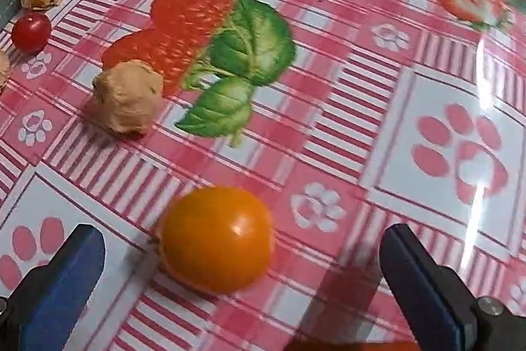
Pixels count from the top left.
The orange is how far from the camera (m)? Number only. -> 0.10
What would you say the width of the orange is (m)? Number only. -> 0.04
